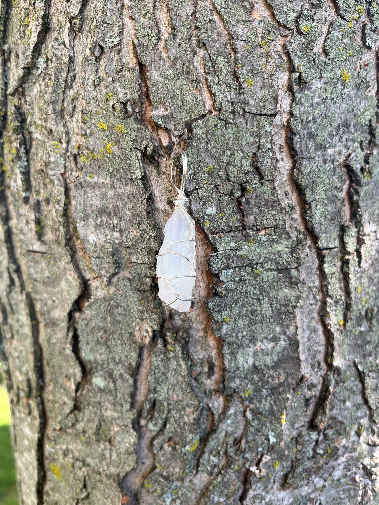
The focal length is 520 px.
(1) Not the length, the width: how wide is the quartz crystal pendant (millimeters)?
Solution: 13
(2) the quartz crystal pendant vs the pendant loop, which is bigger irl
Solution: quartz crystal pendant
(3) How long is the silver wire wrap, measured along its longest visible side (millimeters)?
Solution: 53
